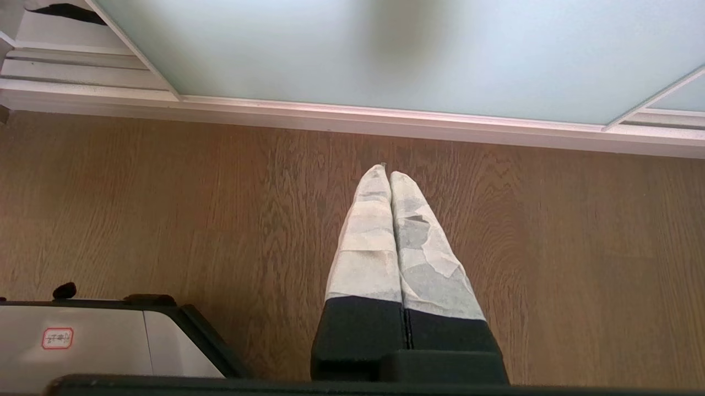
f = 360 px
Distance (the spot at pixel (486,127), the wood floor @ (165,208)) = 0.667 meters
Distance (the spot at pixel (592,247), the spot at pixel (604,74)) = 0.376 meters
lens-to-wood floor @ (165,208) distance = 0.712 meters
the spot at pixel (563,91) → the spot at pixel (62,42) length = 0.946 meters
the spot at pixel (264,328) range from camera = 0.669 meters
the spot at pixel (62,42) z distance from camera = 0.700 meters
more distant of the spot at pixel (240,164) / the spot at pixel (563,91) = the spot at pixel (240,164)
Euclidean the spot at pixel (264,328)–the spot at pixel (240,164) = 0.333 meters
